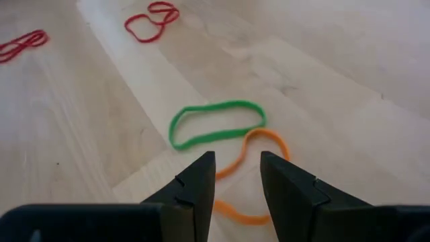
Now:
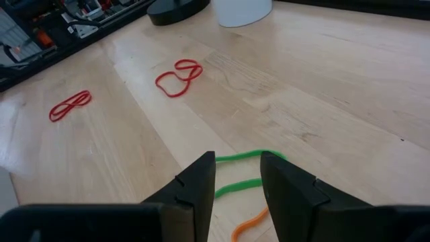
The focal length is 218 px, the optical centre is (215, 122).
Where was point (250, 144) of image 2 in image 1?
[227, 96]
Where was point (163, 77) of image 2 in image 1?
[134, 20]
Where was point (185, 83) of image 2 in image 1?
[159, 27]
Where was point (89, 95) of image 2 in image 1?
[44, 35]
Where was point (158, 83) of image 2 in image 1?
[128, 26]
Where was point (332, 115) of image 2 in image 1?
[314, 69]
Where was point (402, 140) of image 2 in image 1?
[382, 97]
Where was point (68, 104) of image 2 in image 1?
[18, 44]
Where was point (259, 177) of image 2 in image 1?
[233, 129]
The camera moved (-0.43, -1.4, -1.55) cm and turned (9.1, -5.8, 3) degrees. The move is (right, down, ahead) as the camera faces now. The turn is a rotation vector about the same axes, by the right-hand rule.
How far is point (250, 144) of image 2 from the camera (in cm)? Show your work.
Match in image 1: (227, 96)
Lens distortion: small
Corrected for the turn = (227, 96) rotated by (-9.1, 5.8, -3) degrees = (249, 129)
Shift in y = 129 - 144 = -15 px
Pixels from centre = 129 - 122 = 7 px
Depth = (focal length * move down - pixels from centre * move ahead) / shift = (218 * (-1.4) - 7 * (-1.55)) / (-15) = (-305.2 - (-10.85)) / (-15) = -294.35 / (-15) = 19.6 cm
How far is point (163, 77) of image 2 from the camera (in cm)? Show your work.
Match in image 1: (134, 20)
Lens distortion: small
Corrected for the turn = (134, 20) rotated by (-9.1, 5.8, -3) degrees = (158, 65)
Shift in y = 65 - 77 = -12 px
Pixels from centre = 65 - 122 = -57 px
Depth = (focal length * move down - pixels from centre * move ahead) / shift = (218 * (-1.4) - (-57) * (-1.55)) / (-12) = (-305.2 - 88.35) / (-12) = -393.55 / (-12) = 32.8 cm
